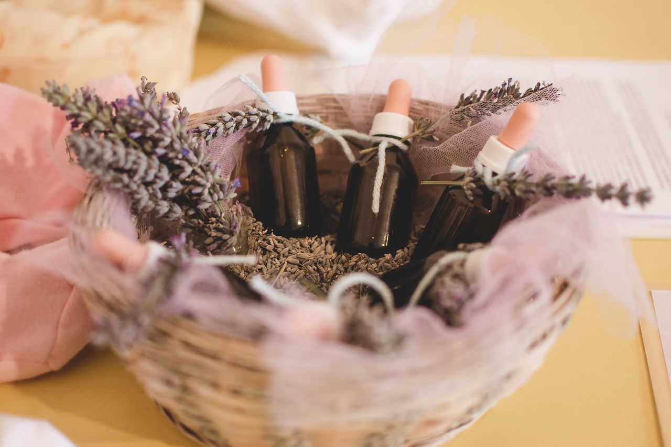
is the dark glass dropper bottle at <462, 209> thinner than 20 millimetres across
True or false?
False.

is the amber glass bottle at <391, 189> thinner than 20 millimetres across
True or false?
False.

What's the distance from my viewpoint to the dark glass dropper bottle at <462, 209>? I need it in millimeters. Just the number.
252

